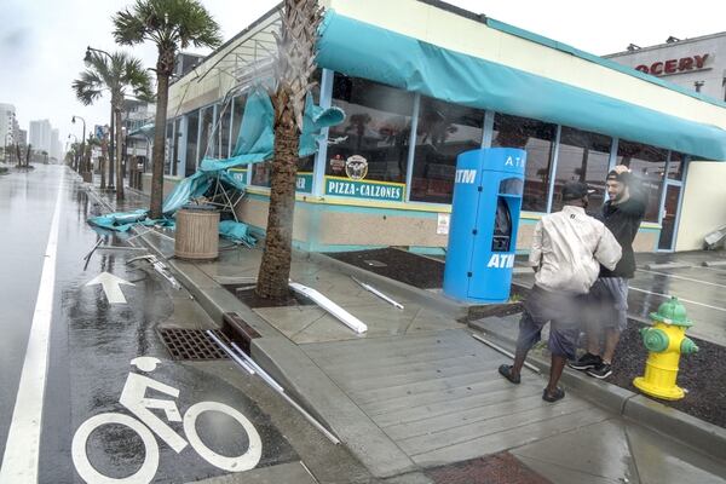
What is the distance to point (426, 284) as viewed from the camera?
7715mm

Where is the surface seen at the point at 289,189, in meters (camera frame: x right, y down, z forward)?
(-0.94, -0.68, 6.51)

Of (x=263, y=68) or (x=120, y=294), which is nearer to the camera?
(x=120, y=294)

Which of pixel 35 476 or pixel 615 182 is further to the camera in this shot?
pixel 615 182

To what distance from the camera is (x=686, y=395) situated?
435cm

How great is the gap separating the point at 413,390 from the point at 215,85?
46.4 feet

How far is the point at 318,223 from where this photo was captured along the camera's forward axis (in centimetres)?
980

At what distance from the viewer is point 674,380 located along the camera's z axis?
169 inches

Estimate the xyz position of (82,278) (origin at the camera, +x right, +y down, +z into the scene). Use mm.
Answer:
(-4197, 553, 7598)

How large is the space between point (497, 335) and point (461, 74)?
19.8 ft

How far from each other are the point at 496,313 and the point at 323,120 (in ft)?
14.8

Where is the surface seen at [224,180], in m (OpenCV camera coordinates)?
(-3.46, -1.53, 12.68)

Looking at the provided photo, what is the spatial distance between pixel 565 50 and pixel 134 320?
11481 mm

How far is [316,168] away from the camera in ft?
32.0

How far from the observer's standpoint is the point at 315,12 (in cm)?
643

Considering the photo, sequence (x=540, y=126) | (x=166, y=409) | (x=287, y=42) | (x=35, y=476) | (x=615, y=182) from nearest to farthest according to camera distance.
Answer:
(x=35, y=476) < (x=166, y=409) < (x=615, y=182) < (x=287, y=42) < (x=540, y=126)

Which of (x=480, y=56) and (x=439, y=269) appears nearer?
(x=439, y=269)

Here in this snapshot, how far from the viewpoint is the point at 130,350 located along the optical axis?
4902mm

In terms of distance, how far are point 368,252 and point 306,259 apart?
1.30 metres

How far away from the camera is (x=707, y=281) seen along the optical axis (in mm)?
11672

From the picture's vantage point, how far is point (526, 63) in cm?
1183

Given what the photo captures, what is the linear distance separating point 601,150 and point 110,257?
12.5 m

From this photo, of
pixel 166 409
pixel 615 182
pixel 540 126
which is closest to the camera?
pixel 166 409
